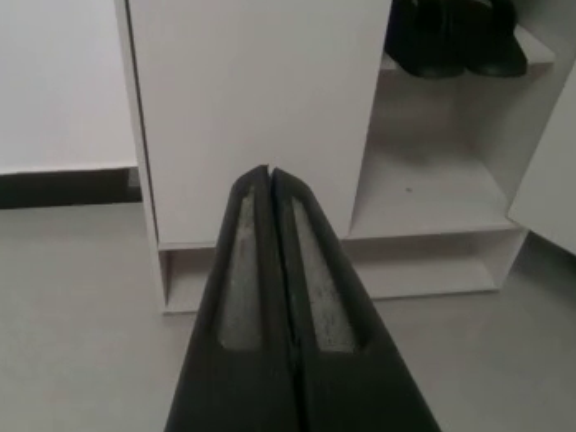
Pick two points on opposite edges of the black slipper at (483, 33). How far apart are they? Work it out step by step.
True span ≈ 9.2 cm
Opposite edges: (451, 41), (514, 27)
Span in the image = sqrt((514 - 451)^2 + (41 - 27)^2) = 65 px
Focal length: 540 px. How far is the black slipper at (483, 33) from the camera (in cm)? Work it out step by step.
Depth = focal length * true span / span in the image = 540 * 9.2 / 65 = 76.4 cm
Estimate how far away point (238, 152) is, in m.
0.69
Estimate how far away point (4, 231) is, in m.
1.05
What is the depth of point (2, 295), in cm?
94.0
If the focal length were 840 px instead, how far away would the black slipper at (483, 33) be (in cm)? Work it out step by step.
Depth = focal length * true span / span in the image = 840 * 9.2 / 65 = 118.9 cm
